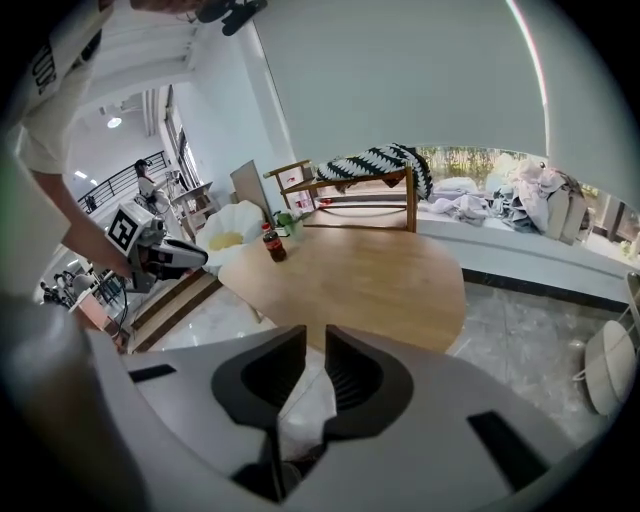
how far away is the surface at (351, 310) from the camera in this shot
13.4 inches
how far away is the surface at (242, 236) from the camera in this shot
61.9 inches
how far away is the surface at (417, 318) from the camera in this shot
10.7 inches
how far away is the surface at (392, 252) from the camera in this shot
18.5 inches
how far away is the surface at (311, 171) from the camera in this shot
49.9 inches
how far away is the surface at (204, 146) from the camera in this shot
66.7 inches
